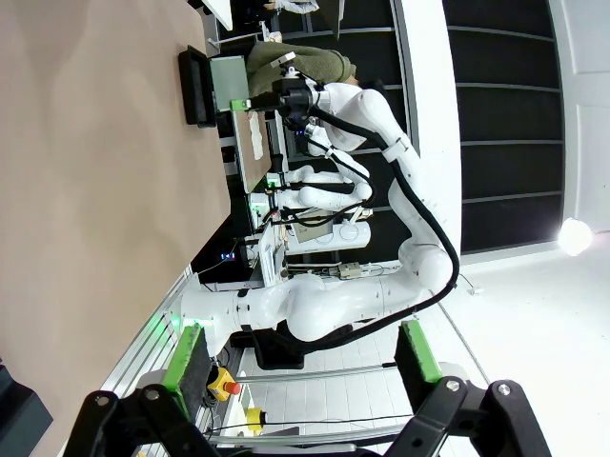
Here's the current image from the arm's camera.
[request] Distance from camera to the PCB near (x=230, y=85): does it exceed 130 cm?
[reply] nope
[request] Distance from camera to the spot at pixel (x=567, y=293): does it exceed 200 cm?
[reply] yep
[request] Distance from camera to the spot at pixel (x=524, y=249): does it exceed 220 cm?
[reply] yep
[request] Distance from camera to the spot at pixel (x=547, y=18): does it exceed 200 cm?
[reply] yep
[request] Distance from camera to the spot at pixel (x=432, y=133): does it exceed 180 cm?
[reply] yep
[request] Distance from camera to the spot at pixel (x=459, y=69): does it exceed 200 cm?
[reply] yep
